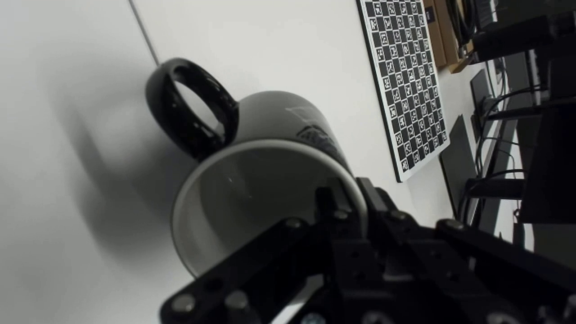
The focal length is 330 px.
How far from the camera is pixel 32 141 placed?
0.16 m

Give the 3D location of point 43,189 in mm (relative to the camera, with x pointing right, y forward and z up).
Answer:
(-117, 159, -13)

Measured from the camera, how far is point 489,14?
142.7 centimetres

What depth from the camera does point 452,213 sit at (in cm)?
68.5

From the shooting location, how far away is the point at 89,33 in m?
0.18

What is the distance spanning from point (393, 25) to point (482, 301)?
0.51m

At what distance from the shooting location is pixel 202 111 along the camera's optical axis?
0.23 metres

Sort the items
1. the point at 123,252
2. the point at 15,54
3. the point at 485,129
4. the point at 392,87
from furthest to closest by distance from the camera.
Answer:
the point at 485,129 > the point at 392,87 > the point at 123,252 > the point at 15,54

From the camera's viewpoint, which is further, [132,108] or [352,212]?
[132,108]

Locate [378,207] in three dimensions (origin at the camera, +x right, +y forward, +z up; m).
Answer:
(0.038, 0.139, -0.019)

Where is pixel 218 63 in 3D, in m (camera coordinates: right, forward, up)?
(-0.052, 0.249, 0.074)

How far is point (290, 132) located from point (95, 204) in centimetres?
11.3

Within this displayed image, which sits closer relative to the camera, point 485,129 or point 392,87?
point 392,87

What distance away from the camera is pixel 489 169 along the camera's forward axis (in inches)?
39.83

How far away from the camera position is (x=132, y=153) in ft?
0.63

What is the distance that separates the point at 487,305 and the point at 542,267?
39 mm

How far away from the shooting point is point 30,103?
0.520 feet

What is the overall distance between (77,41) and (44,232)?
0.329ft

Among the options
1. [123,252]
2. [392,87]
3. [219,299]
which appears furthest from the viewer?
[392,87]

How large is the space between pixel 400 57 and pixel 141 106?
43.7cm

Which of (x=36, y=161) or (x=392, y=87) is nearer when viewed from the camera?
(x=36, y=161)

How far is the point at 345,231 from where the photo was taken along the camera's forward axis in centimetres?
11.8

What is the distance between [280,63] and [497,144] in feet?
3.58
